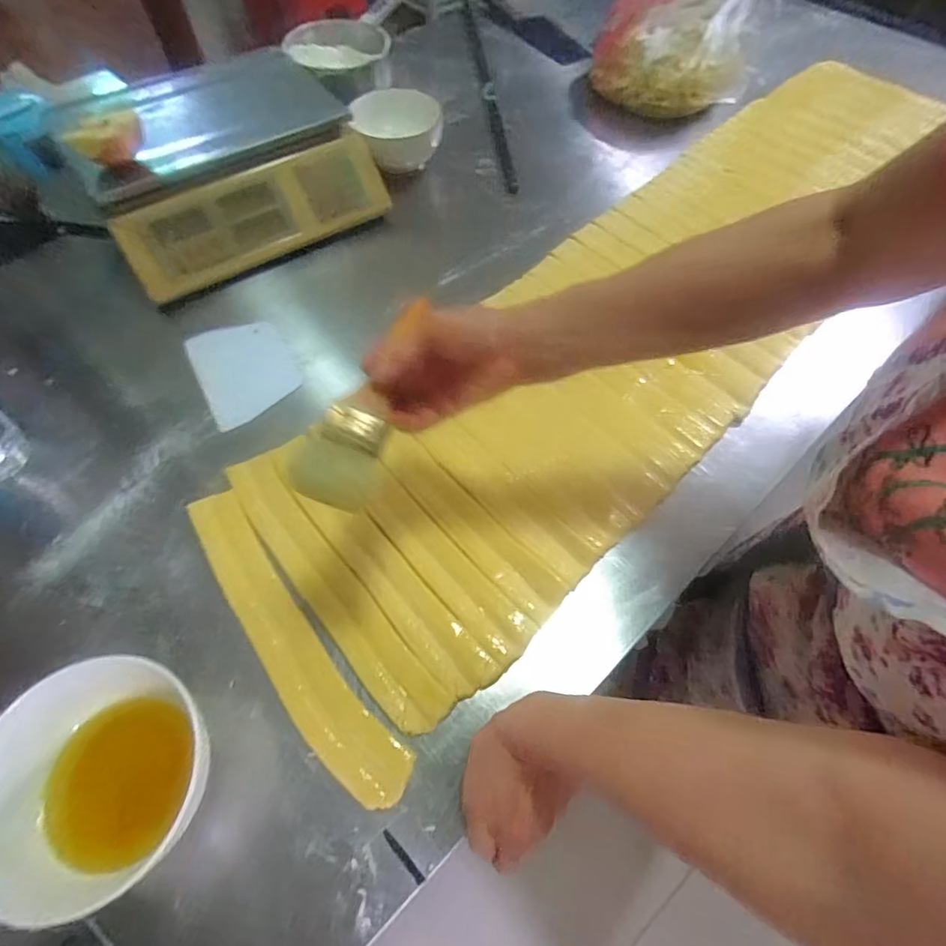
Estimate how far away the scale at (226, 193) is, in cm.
72.4
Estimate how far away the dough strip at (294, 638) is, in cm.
46.4
